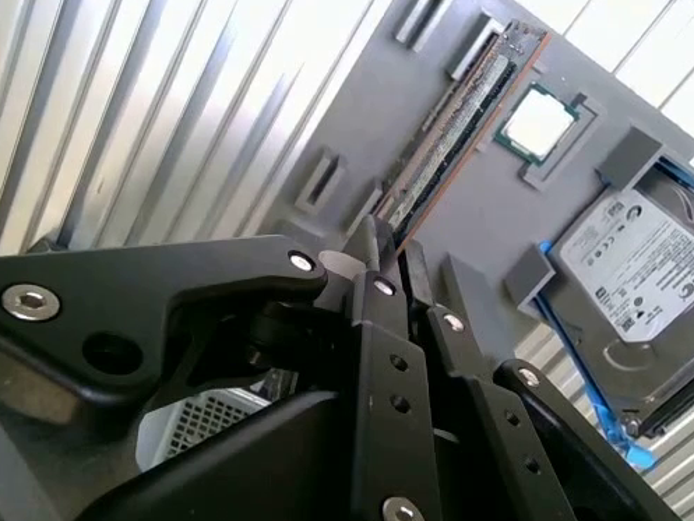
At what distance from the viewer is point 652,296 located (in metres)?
0.27

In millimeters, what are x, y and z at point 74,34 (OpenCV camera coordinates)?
(-153, -127, 315)

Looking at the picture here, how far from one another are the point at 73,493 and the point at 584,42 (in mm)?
336

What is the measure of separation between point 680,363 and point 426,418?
210 millimetres

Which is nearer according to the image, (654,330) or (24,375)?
(24,375)

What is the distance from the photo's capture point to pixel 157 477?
62 millimetres

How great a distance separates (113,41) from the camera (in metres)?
0.32

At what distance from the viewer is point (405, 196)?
150mm

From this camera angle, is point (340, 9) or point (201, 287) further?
point (340, 9)

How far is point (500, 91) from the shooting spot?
133mm

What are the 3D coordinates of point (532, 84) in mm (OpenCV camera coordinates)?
(104, -99, 308)

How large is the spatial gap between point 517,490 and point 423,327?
0.05 metres

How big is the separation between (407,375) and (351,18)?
0.875 ft

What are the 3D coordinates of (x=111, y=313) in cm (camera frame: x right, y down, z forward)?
(-3.1, 0.7, 7.3)

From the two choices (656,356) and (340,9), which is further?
(340,9)

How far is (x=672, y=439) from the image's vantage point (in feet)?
1.51

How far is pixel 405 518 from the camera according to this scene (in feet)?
0.21

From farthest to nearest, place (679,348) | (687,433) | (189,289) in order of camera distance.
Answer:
(687,433), (679,348), (189,289)

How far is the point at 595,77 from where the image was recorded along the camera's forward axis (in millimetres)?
316

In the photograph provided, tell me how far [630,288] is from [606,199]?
0.07m

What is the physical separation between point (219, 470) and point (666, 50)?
0.35 metres

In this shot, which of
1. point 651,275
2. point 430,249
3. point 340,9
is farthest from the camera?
point 430,249

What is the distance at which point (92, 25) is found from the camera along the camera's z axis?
31.3 centimetres
